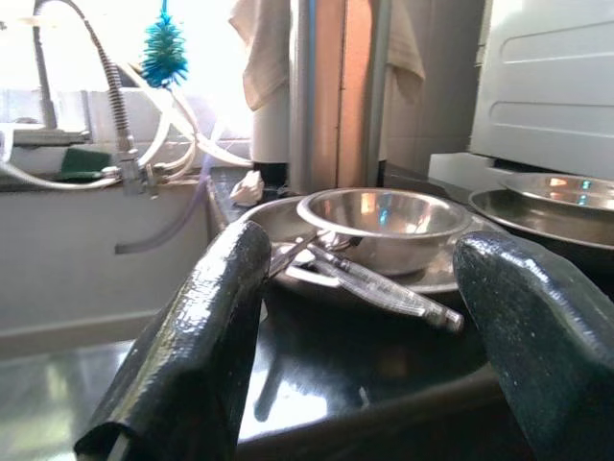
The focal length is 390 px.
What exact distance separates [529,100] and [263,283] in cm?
55.9

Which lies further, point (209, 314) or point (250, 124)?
point (250, 124)

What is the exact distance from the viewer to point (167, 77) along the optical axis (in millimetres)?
459

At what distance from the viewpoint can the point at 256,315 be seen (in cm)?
7.9

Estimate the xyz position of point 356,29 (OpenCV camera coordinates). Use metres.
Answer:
(0.052, -0.209, 0.409)

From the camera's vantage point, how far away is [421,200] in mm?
315

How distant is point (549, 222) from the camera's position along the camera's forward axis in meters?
0.321

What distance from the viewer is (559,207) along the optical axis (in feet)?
1.017

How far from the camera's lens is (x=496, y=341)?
7.8cm

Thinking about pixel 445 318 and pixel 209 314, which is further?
pixel 445 318

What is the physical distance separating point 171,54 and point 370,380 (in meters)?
0.437

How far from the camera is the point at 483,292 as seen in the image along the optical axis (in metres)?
0.083

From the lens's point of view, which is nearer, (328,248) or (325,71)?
(328,248)

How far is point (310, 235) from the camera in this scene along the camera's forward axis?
0.979 ft

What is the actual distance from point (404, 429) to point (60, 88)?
2.000 feet

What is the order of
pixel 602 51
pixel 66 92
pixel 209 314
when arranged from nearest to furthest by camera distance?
pixel 209 314, pixel 602 51, pixel 66 92

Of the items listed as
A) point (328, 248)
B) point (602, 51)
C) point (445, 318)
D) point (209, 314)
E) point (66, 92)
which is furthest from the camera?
point (66, 92)

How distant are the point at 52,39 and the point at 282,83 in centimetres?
32.7

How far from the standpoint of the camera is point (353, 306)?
213 mm

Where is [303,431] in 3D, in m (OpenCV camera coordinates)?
(-0.002, 0.086, 0.158)

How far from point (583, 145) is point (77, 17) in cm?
65.3

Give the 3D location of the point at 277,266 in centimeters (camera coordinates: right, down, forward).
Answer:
(-1.7, 2.4, 22.3)

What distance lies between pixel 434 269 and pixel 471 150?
16.57 inches
